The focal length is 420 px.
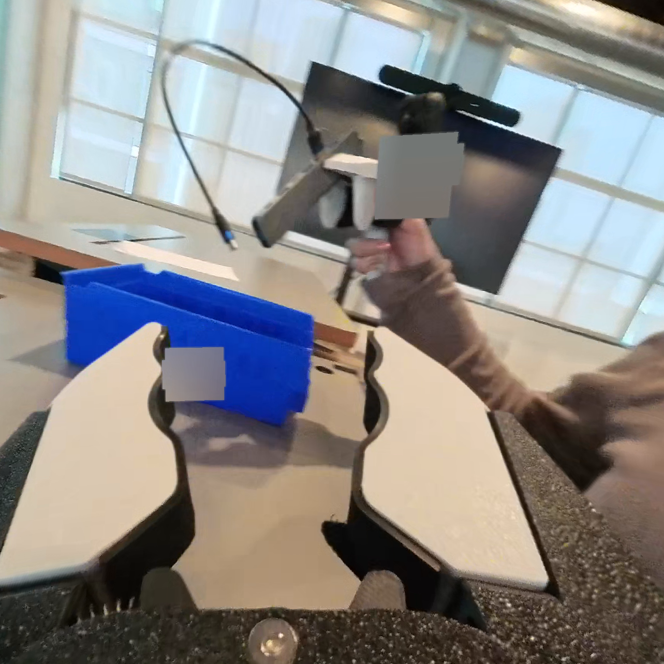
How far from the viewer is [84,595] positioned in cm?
5.2

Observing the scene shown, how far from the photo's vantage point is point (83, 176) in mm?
3788

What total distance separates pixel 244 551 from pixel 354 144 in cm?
34.8

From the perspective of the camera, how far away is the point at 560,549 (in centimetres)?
6.7

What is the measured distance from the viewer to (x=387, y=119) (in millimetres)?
2743

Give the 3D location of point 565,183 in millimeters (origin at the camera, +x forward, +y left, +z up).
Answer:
(4363, -2084, 1345)

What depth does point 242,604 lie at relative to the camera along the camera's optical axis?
0.23m

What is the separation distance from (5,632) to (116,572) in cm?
1.4

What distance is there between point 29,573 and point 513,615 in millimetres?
67

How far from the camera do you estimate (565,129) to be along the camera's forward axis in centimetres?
424.8

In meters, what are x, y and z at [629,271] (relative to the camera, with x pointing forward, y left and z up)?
(4.647, -2.821, 0.559)

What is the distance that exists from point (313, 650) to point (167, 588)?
2.1 centimetres

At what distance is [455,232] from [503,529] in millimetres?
3073

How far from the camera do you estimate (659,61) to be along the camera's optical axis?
3.51 meters

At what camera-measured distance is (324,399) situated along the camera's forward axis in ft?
2.00

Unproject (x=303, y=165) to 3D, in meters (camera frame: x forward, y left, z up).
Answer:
(2.747, 0.230, 1.050)

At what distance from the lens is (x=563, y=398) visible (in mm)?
473
